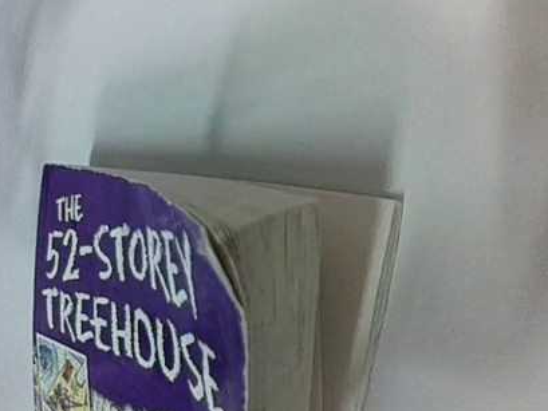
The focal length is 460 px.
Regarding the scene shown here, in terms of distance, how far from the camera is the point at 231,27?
0.141m

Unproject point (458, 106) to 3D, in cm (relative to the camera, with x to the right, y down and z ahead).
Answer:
(4.2, -2.3, 9.9)

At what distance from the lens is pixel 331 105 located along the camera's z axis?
4.66 inches

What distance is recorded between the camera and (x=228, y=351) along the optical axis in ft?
0.267

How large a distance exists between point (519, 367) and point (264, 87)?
0.326 feet

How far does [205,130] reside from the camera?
0.469 feet

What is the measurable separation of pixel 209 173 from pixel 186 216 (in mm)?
50

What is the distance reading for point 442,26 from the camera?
102mm

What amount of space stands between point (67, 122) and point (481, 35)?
17.3 centimetres

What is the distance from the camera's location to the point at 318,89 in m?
0.121

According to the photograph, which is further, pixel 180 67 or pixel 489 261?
pixel 180 67

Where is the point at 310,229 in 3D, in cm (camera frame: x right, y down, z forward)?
(0.8, 0.5, 10.0)

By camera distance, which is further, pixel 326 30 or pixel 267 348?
pixel 326 30

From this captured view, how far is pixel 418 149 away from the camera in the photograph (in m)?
0.104

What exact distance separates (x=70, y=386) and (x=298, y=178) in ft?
0.323

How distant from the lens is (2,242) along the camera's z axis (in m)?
0.233

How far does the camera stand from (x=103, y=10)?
0.613ft

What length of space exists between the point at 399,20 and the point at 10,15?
27.1 cm

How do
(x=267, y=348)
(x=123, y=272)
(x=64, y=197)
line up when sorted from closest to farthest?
(x=267, y=348), (x=123, y=272), (x=64, y=197)

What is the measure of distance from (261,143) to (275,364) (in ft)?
0.219

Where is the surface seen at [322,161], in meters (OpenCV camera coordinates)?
(0.012, -0.012, 0.119)

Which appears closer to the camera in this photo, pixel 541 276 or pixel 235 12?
pixel 541 276

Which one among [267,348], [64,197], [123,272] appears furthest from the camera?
[64,197]
